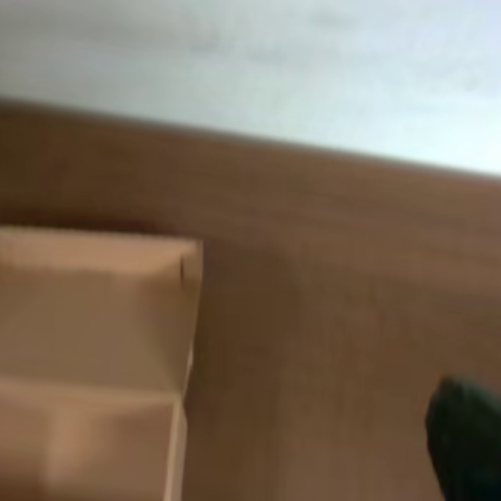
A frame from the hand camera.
The gap from the gripper tips to the box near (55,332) is around 43 centimetres.
